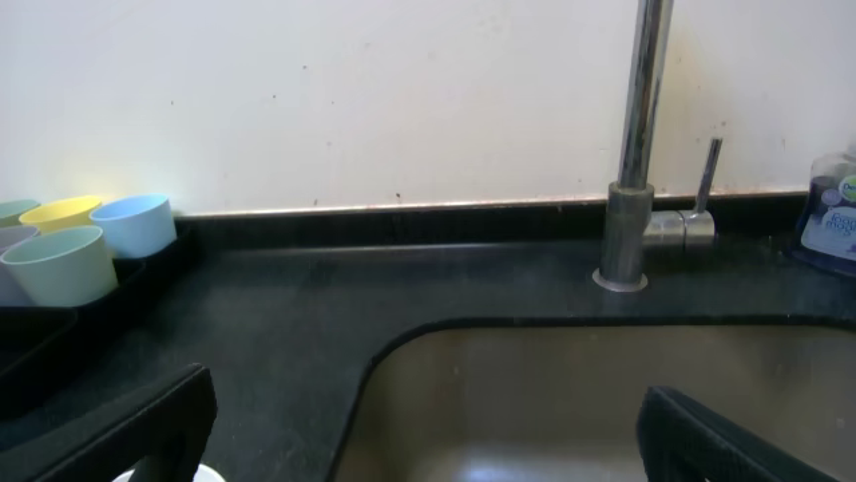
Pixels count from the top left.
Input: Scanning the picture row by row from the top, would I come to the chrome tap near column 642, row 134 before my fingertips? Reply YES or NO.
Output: YES.
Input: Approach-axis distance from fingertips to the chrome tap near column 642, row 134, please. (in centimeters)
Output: 31.1 centimeters forward.
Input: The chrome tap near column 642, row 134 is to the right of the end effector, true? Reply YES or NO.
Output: YES
